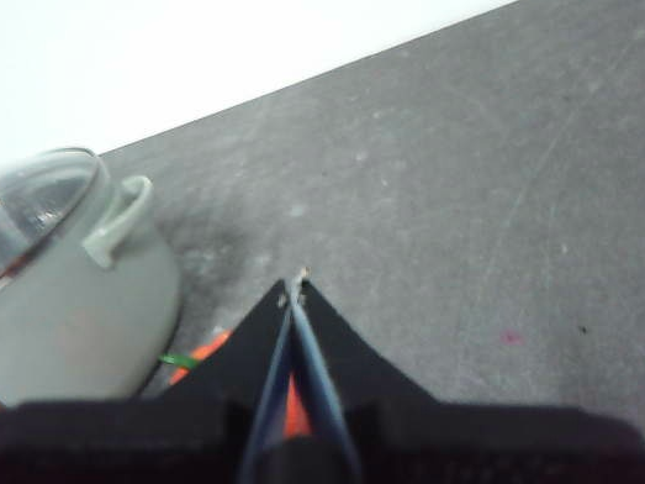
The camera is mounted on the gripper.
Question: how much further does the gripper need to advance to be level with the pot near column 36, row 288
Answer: ~167mm

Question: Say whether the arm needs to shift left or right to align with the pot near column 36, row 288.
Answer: Left

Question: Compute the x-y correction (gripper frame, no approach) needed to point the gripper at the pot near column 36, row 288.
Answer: Left: 148mm, down: 101mm

